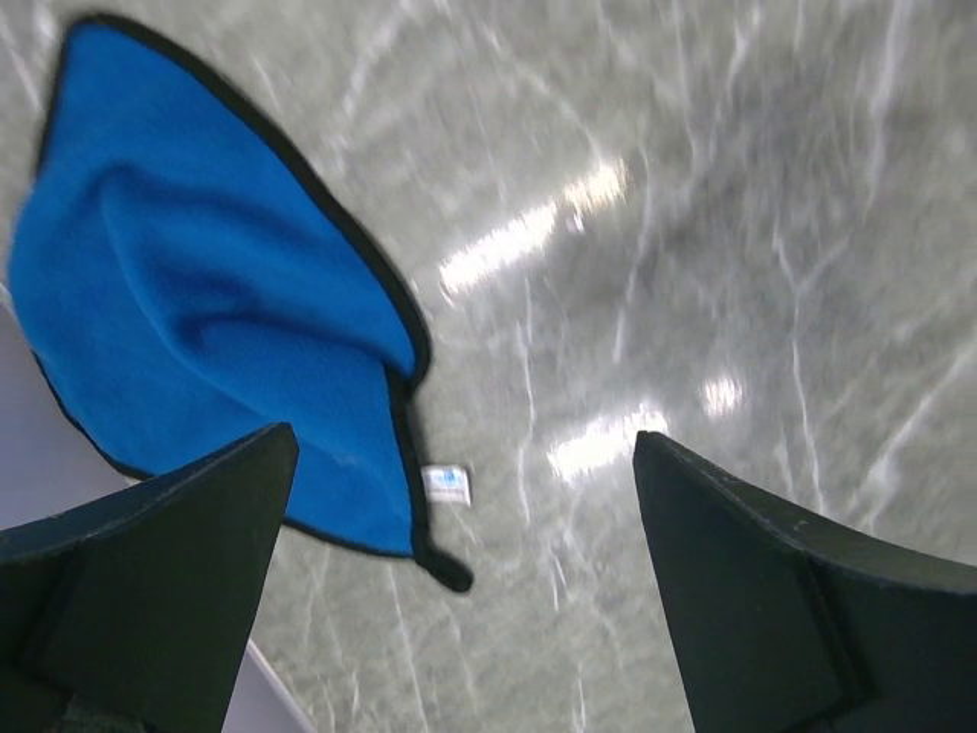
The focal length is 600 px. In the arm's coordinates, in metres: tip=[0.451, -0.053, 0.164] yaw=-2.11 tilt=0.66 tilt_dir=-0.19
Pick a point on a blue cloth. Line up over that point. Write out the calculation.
Blue cloth: pixel (202, 298)
Going straight down, the gripper lands at: (555, 328)
Offset right in the image ≈ -0.173 m
Offset up in the image ≈ 0.011 m
Image right, in the arm's axes = (cos(yaw), sin(yaw)) = (cos(-2.11), sin(-2.11)) = (-0.513, -0.858)
Image up, in the arm's axes = (-sin(yaw), cos(yaw)) = (0.858, -0.513)
Move = offset right × image right + offset up × image up = -0.173 × (-0.513, -0.858) + 0.011 × (0.858, -0.513) = (0.098, 0.143) m
New position = tip + move = (0.451, -0.053) + (0.098, 0.143) = (0.549, 0.090) m
Distance to move = √(0.098² + 0.143²) = 0.173 m
Lined up already (within 0.02 m)? 0.173 ≥ 0.02, so no
